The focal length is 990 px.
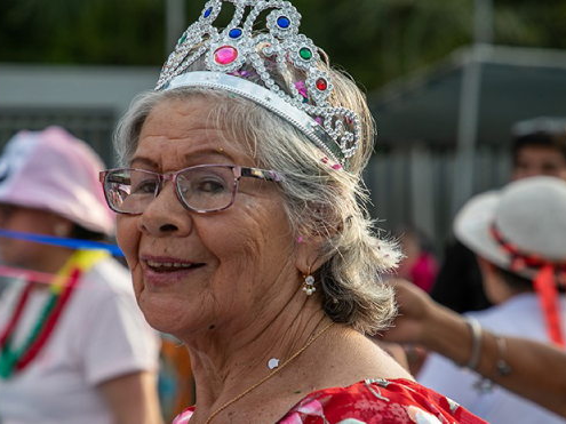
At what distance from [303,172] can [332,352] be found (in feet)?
1.07

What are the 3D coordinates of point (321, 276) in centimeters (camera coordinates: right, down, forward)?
(7, 12, 186)

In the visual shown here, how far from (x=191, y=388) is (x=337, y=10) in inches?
430

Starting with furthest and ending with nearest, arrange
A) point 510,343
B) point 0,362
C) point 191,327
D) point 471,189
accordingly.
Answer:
point 471,189, point 0,362, point 510,343, point 191,327

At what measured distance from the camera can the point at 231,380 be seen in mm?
1820

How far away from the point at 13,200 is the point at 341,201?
7.53 ft

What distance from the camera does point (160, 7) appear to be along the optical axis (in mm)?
16155

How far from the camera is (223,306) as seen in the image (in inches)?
69.6

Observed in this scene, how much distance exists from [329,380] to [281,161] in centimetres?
39

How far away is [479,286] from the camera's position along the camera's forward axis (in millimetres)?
4549

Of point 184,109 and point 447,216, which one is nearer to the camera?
point 184,109

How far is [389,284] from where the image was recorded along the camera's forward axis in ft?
6.93

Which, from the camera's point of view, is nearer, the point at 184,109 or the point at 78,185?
the point at 184,109

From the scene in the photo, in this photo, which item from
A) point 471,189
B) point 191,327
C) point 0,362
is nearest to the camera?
point 191,327

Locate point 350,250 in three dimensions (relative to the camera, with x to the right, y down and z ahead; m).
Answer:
(0.13, 0.07, 1.86)

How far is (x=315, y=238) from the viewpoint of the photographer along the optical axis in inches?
71.7

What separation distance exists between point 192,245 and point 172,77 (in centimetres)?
35

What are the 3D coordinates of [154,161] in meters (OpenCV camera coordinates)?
(-0.23, -0.09, 1.82)

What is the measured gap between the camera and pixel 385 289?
1.95m

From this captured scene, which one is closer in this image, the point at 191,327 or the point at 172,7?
the point at 191,327

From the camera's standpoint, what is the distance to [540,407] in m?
3.15

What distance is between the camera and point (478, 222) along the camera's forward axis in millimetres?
3798

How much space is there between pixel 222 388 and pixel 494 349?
118 cm
